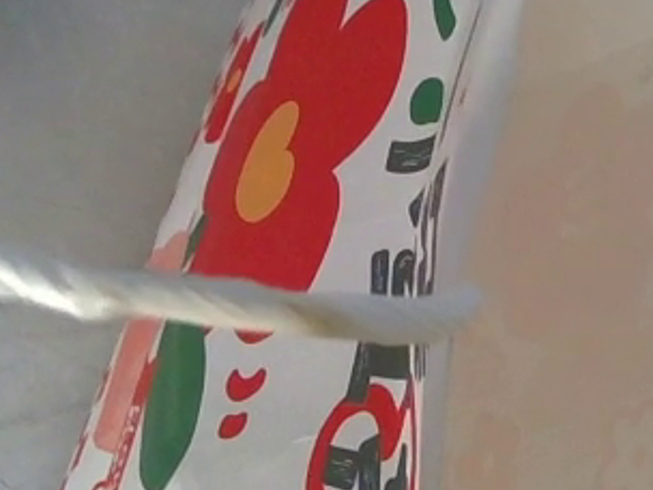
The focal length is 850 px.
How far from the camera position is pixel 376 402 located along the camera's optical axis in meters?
0.12

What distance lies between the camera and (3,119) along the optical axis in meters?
0.33

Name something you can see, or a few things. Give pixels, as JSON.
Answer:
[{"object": "white handle", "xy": [65, 282]}]

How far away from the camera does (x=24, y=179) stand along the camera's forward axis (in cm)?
33.0

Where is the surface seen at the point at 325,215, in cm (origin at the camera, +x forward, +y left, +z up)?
(14.8, 0.0, 0.5)

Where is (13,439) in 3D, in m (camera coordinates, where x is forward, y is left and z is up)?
(0.314, 0.111, -0.070)

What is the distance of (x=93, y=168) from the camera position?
1.118 feet

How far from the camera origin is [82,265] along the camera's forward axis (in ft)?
1.09

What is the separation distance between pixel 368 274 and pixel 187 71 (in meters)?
0.25

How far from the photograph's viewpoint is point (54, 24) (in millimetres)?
344

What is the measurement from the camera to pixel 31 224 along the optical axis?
0.33 m

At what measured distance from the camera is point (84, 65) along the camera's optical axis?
34.6 centimetres
